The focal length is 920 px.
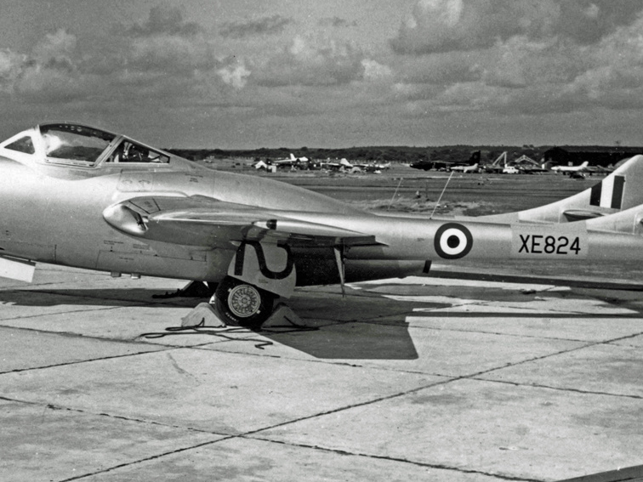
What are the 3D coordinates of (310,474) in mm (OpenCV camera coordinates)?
(-70, 1424, 5574)

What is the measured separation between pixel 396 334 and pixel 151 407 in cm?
425

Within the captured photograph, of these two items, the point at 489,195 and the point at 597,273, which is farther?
the point at 489,195

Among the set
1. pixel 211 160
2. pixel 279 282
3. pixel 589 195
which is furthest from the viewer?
pixel 211 160

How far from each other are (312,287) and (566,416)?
8022 mm

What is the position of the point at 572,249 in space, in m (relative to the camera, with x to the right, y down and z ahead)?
(3.15, 0.11, 11.62)

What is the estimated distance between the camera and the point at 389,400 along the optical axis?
753 centimetres

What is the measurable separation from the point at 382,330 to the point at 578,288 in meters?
5.42

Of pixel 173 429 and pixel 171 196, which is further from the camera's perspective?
pixel 171 196

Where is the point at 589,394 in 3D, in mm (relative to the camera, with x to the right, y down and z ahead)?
(2286, 1312, 7870)

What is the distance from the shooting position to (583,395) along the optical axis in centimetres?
784

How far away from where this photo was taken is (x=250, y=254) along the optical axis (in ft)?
35.2

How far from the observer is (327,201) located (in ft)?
39.8

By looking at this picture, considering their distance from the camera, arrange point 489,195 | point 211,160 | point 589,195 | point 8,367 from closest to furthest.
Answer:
point 8,367 → point 589,195 → point 211,160 → point 489,195

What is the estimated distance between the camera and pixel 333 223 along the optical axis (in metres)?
11.1

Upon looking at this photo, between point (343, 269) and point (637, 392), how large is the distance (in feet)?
13.7

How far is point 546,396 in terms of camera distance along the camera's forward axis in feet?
25.5

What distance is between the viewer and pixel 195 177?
11.5 m

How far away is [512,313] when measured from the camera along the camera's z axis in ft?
41.3

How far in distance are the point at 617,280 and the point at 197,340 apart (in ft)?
30.0

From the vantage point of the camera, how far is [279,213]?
11194mm

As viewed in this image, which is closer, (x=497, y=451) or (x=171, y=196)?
(x=497, y=451)

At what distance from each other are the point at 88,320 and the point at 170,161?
2.24m
